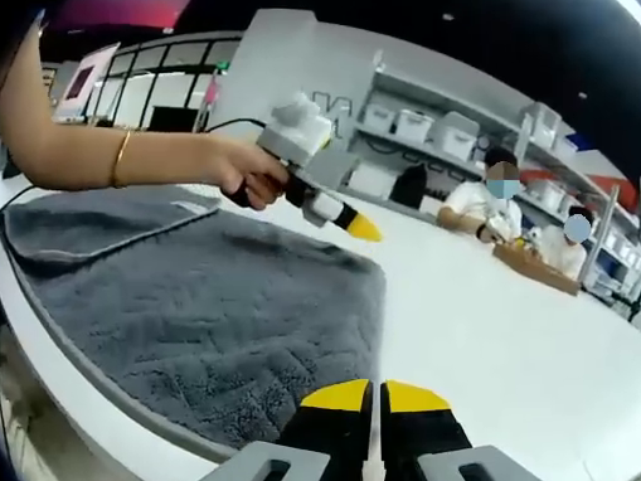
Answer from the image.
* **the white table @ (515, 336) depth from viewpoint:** 0.247 metres
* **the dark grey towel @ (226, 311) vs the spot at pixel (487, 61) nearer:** the dark grey towel @ (226, 311)
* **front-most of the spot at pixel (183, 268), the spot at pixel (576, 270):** the spot at pixel (183, 268)
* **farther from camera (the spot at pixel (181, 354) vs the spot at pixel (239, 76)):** the spot at pixel (239, 76)
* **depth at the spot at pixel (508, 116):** 2.331 metres
